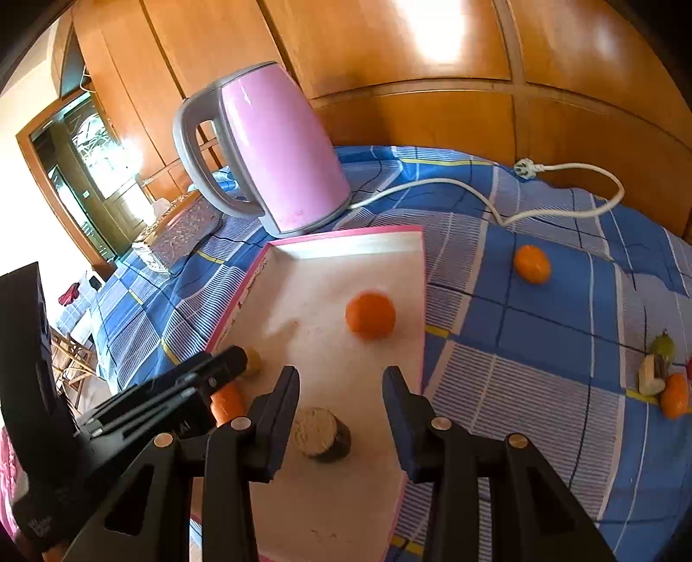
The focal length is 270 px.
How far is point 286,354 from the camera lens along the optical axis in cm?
23.0

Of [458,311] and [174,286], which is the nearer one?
[458,311]

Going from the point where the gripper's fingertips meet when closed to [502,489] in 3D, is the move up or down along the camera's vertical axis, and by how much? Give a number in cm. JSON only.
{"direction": "down", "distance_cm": 1.8}

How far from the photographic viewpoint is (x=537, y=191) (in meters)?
0.274

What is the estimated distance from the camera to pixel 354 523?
0.407 ft

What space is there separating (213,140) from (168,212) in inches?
13.30

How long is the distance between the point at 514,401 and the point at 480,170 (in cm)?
33.4

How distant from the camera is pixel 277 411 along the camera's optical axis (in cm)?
8.4

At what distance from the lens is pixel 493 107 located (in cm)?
26.2

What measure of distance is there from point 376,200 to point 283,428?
13.28 inches

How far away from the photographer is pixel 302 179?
302mm

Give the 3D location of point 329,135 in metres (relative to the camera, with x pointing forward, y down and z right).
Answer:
(0.443, -0.323, -0.022)

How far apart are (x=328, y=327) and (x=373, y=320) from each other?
0.053 m

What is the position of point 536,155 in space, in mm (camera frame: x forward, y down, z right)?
(276, -222, 298)

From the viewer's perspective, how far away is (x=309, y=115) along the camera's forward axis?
0.269 meters

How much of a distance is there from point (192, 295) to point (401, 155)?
1.301 ft

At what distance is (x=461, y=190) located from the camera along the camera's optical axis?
0.327 meters

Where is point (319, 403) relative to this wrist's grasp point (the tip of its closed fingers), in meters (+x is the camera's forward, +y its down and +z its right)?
(0.062, 0.040, -0.017)

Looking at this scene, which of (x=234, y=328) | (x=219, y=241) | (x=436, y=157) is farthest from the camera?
(x=219, y=241)

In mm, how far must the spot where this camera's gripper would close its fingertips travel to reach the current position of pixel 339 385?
72

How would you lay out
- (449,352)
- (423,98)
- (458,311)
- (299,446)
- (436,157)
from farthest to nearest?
(436,157), (423,98), (458,311), (449,352), (299,446)

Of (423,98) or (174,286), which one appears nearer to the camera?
(423,98)

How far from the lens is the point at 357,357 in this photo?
8.18 inches

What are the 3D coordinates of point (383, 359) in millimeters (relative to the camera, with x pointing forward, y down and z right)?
(200, 44, 33)

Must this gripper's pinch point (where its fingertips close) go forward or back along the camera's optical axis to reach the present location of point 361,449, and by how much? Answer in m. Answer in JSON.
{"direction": "forward", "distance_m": 0.030}

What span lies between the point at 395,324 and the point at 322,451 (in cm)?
11.8
